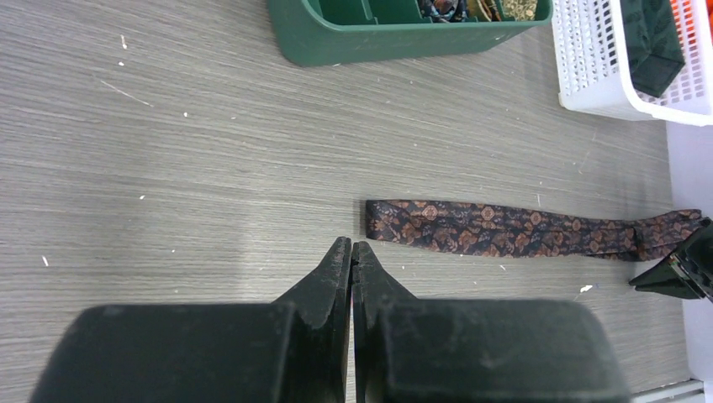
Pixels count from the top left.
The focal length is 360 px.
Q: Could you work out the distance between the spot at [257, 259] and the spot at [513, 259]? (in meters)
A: ~0.31 meters
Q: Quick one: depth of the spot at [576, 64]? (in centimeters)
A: It's roughly 49 centimeters from the lens.
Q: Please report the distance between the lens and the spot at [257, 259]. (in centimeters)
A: Around 30 centimeters.
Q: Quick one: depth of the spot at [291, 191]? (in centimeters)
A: Roughly 32 centimeters from the viewpoint.
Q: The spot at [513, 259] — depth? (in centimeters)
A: The camera is 44 centimeters from the spot at [513, 259].
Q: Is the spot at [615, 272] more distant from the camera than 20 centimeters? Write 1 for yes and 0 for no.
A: 1
